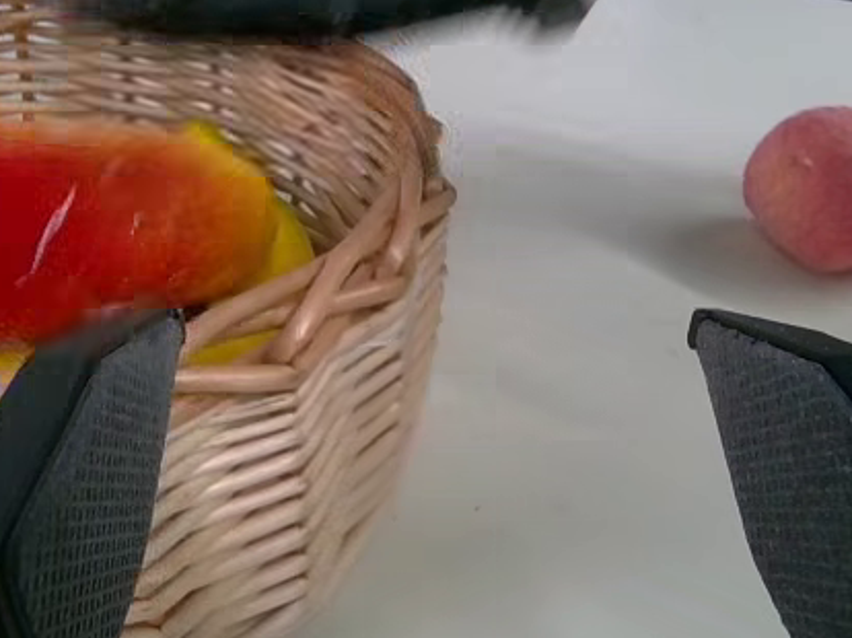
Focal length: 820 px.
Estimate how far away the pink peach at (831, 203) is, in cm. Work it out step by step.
Physical size: about 6.5 cm
Endpoints: (831, 105), (831, 274)
Size in the image = 274 - 105 = 169 px
Distance = focal length * physical size / size in the image = 820 * 6.5 / 169 = 31.5 cm
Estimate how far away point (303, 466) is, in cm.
15.7
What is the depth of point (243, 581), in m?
0.169
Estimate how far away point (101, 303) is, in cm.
17.9
